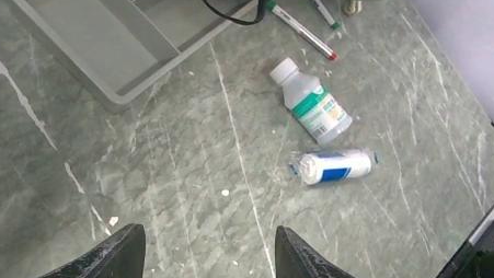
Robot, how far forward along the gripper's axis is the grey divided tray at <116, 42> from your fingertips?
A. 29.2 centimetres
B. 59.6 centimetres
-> A.
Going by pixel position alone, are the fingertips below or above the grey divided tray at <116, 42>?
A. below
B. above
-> A.
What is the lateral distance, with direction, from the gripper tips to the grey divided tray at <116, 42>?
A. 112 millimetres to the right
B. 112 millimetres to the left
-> B.
